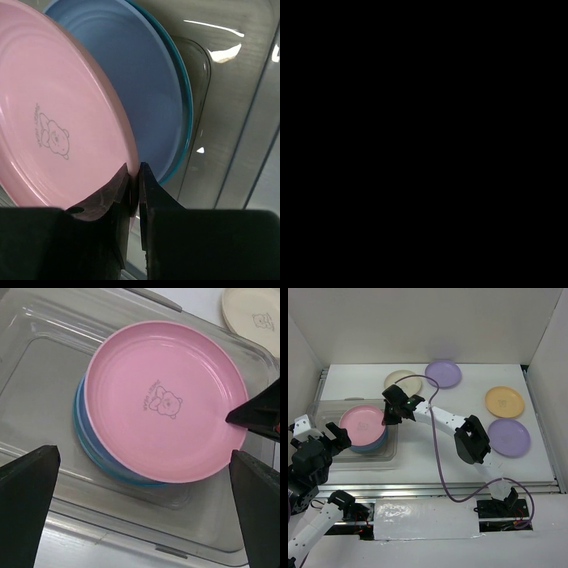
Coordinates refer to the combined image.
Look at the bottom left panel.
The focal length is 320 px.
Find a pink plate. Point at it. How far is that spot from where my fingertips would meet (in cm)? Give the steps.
Where the fingertips would meet: at (142, 455), depth: about 14.9 cm
Pink plate: at (162, 401), depth: about 38.0 cm
Ahead = object depth - fingertip depth = 38.0 - 14.9 = 23.1 cm
Right of the fingertips: about 1.5 cm
Down from the fingertips: about -3.9 cm
Distance = sqrt(ahead^2 + right^2 + down^2) = sqrt(23.1^2 + 1.5^2 + (-3.9)^2) = 23.5 cm
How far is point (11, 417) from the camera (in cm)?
41.4
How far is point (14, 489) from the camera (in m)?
0.104
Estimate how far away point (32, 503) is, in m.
0.121
